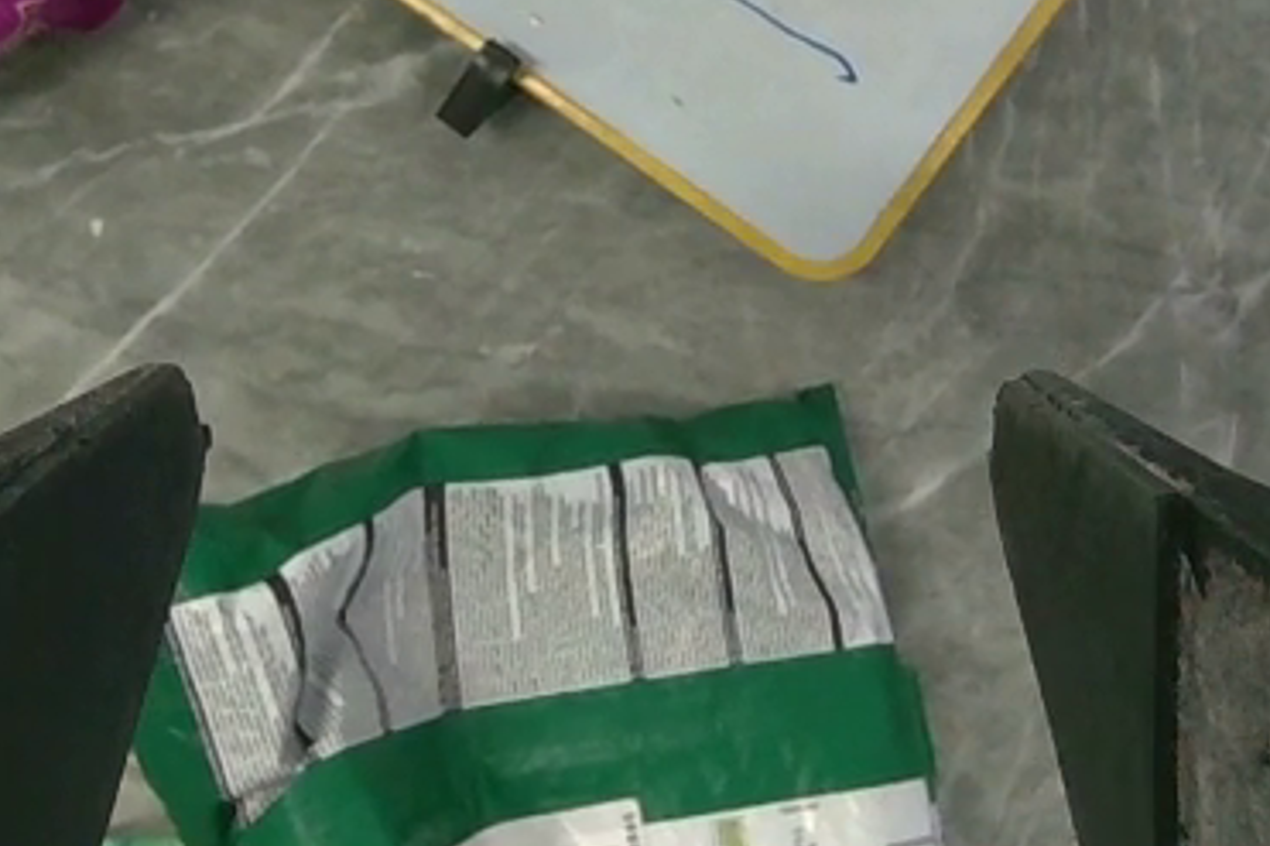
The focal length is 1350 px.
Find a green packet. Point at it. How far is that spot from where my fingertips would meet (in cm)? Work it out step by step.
Where the fingertips would meet: pixel (617, 382), depth ~ 14.9 cm
Green packet: pixel (539, 751), depth ~ 35.7 cm
Ahead = object depth - fingertip depth = 35.7 - 14.9 = 20.8 cm
Right of the fingertips ~ -2.5 cm
Down from the fingertips ~ 12.2 cm
Distance = sqrt(ahead**2 + right**2 + down**2) = sqrt(20.8**2 + (-2.5)**2 + 12.2**2) = 24.2 cm
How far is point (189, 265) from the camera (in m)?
0.427
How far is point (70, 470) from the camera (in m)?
0.116
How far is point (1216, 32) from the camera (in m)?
0.508
